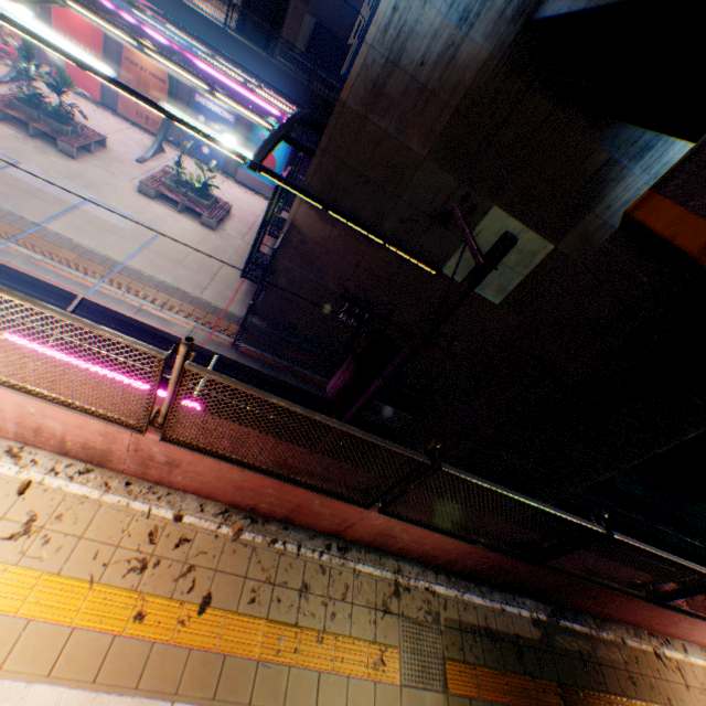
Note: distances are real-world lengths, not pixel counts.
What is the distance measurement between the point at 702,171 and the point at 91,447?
730 centimetres

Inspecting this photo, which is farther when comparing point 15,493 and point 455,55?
point 455,55

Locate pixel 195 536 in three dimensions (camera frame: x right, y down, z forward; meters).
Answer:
(-1.80, 2.10, 4.03)

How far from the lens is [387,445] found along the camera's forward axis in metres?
3.28

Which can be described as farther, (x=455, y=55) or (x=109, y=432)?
(x=455, y=55)

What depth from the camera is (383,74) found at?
33.9 ft

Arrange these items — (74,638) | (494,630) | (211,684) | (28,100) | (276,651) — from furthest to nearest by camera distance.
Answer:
(28,100) > (494,630) > (276,651) > (211,684) > (74,638)

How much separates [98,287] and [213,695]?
13.8 meters

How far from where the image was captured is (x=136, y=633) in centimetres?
329

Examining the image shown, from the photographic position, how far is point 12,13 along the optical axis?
19047 millimetres

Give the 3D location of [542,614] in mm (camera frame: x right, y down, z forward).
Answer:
(3050, 4224, 5691)

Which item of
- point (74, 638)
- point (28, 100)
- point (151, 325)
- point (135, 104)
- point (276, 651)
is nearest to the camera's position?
point (74, 638)

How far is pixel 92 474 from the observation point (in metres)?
3.91

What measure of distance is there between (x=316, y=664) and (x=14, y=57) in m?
31.0

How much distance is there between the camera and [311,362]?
16000 mm

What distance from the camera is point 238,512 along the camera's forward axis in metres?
4.40

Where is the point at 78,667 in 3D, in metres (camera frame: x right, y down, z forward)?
(-2.32, 2.66, 2.99)

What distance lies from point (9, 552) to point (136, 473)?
1135mm

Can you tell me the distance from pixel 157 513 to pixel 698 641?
33.4ft

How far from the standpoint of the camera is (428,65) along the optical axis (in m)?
10.1

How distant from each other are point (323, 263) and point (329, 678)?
12.8 meters

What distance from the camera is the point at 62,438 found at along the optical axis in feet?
12.0

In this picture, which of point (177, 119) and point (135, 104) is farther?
point (135, 104)
